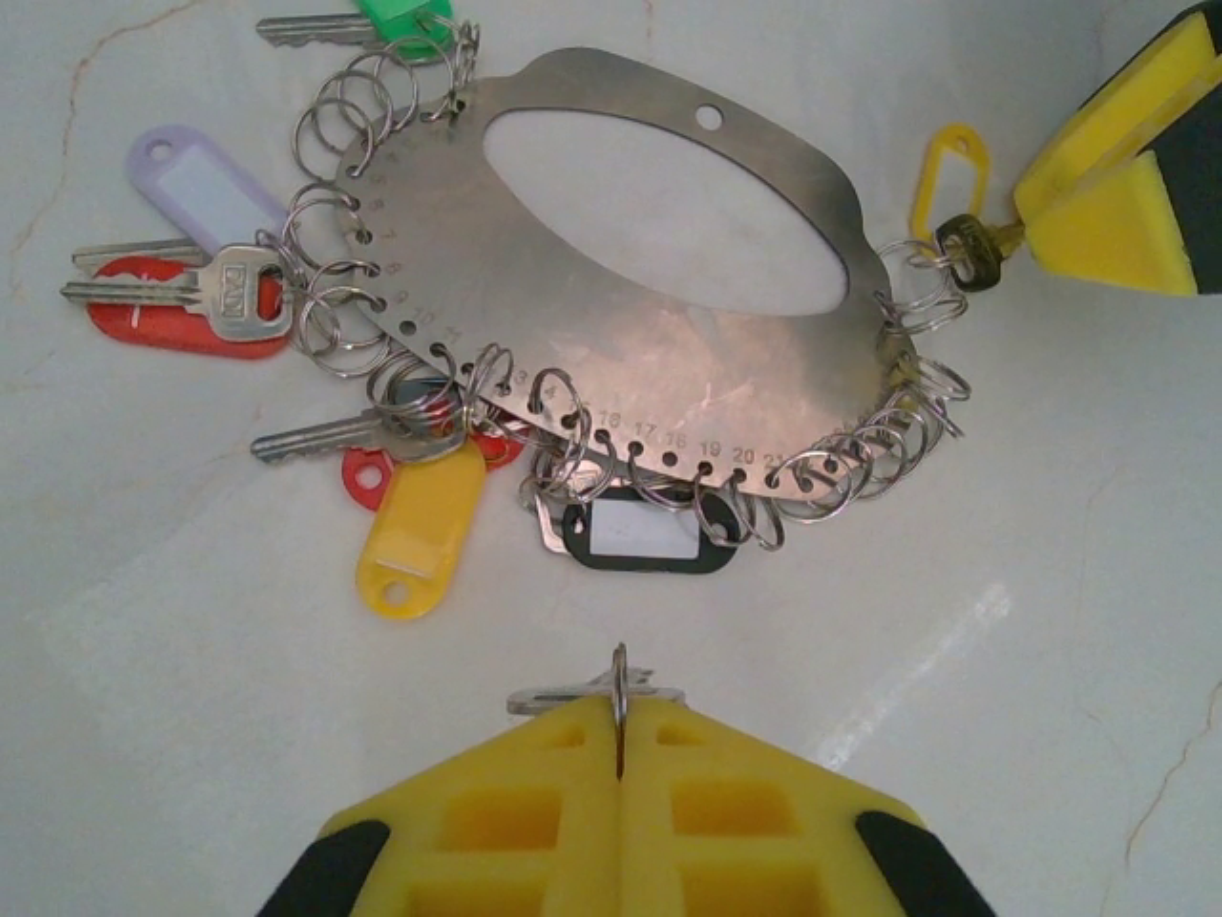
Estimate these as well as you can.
the yellow tag seen at <422, 524> measured width: 2 cm.
est. length of the yellow tag seen at <422, 524>: 4 cm.
dist the red tag seen at <155, 325> to the key seen at <367, 430>: 6 cm.
